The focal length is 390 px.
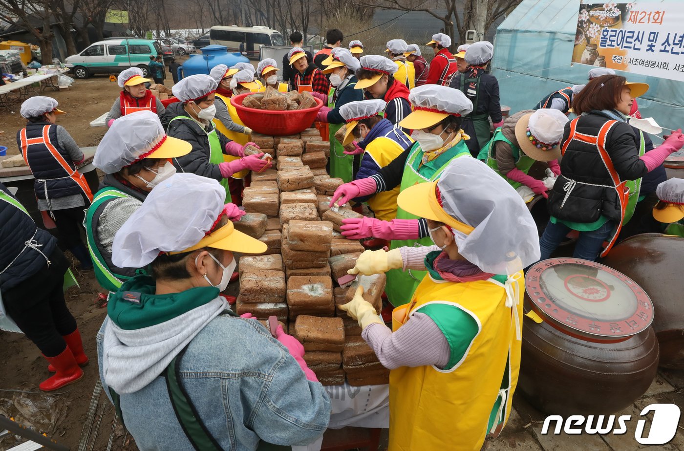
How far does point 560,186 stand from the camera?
3633mm

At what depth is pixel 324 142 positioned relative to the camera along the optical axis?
4.46 metres

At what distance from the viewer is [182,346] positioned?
4.22ft

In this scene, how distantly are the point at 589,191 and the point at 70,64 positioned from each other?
25.7m

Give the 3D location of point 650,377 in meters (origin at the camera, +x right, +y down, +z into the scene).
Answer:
(2.12, 1.04, 2.69)

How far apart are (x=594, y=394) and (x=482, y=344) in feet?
5.26

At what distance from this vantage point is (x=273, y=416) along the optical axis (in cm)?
138

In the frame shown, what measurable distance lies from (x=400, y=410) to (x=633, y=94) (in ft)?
12.7

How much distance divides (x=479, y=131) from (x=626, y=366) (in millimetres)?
4083

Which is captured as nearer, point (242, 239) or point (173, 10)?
point (242, 239)

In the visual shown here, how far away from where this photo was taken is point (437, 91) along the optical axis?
2.77 metres

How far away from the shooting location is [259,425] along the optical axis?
1.41m

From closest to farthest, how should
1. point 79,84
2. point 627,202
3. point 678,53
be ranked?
point 627,202, point 678,53, point 79,84

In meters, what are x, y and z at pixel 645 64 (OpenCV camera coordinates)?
(5.53, -2.94, 7.14)

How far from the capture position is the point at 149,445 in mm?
1440

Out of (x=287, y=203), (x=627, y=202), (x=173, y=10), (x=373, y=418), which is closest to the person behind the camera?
(x=373, y=418)

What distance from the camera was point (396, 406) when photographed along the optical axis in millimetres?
2137

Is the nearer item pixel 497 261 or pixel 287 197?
pixel 497 261

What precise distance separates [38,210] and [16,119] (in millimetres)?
11440

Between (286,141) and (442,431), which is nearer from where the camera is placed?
(442,431)

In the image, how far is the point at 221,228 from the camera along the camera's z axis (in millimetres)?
1555

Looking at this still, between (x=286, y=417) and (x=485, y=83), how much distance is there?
5446 mm

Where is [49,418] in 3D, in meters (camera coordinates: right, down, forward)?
(-2.41, 1.59, 3.22)
